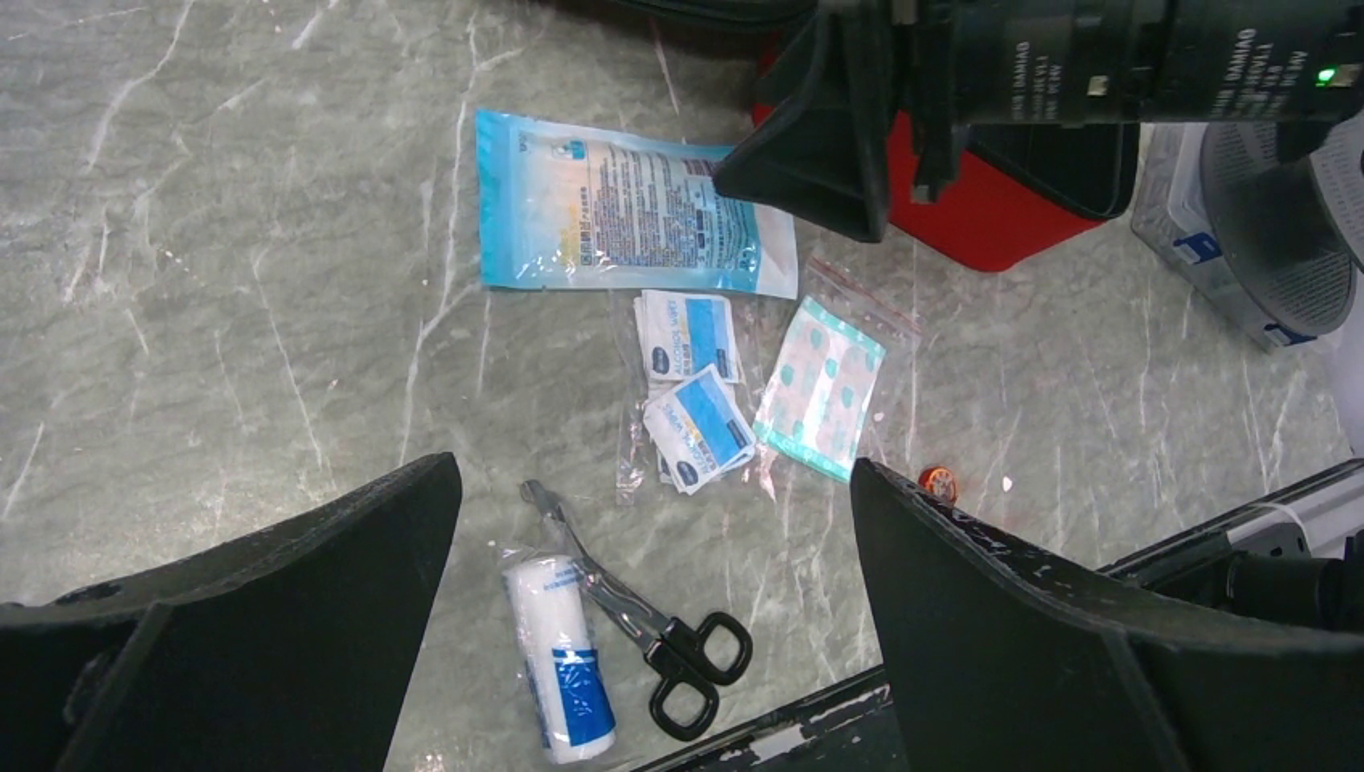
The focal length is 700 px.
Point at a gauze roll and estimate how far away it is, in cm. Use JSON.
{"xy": [555, 650], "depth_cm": 28.9}
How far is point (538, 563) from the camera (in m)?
0.298
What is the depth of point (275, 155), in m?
0.312
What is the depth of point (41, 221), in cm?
27.3
